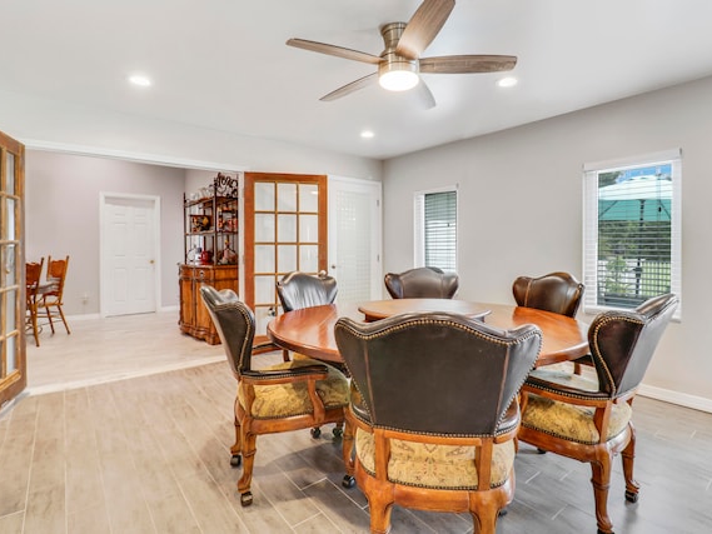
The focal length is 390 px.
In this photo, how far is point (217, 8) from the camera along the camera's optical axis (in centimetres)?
203

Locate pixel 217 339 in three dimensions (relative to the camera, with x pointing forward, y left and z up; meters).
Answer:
(4.70, 1.67, -0.87)

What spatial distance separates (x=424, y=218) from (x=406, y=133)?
1.22m

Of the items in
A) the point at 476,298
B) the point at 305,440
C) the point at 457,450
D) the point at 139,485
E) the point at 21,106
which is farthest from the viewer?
the point at 476,298

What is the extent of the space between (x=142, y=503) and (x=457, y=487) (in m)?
1.52

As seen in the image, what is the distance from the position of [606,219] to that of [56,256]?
7.61 metres

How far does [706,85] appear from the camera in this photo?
2759 mm

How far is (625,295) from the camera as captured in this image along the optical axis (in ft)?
10.8

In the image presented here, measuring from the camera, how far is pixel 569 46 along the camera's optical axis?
2.36 m

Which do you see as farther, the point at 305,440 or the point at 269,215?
the point at 269,215

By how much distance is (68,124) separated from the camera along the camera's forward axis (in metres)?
3.38

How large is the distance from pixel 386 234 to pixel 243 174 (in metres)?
2.12

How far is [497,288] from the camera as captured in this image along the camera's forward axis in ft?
13.7

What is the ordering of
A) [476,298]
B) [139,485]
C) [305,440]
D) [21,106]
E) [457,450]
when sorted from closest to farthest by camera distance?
1. [457,450]
2. [139,485]
3. [305,440]
4. [21,106]
5. [476,298]

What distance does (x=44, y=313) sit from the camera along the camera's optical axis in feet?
20.0

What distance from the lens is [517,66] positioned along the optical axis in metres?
2.64

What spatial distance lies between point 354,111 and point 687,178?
273cm

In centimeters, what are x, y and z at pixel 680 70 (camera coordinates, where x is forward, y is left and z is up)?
(265, -228, 138)

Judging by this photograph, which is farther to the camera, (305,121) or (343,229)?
(343,229)

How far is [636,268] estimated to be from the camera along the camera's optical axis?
10.5ft

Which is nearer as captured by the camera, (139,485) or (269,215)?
(139,485)

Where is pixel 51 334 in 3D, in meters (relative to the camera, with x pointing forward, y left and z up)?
(5.38, 4.15, -0.92)

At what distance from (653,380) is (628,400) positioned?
1840mm
